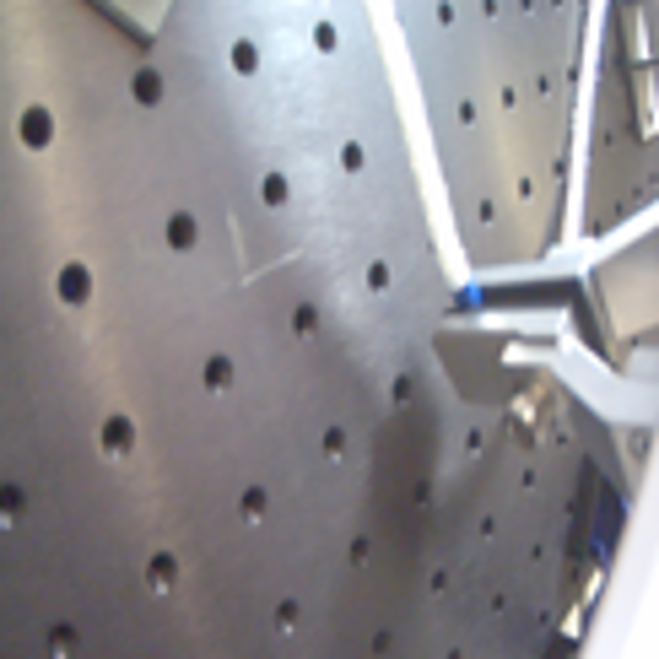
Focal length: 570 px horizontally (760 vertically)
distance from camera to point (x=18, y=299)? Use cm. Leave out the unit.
9.7
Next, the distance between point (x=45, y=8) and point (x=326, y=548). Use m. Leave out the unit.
0.114
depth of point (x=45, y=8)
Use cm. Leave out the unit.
9.8
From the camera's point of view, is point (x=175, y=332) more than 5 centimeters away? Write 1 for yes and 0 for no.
1
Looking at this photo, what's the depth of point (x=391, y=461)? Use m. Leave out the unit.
0.152
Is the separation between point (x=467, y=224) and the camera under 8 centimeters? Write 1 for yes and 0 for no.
0
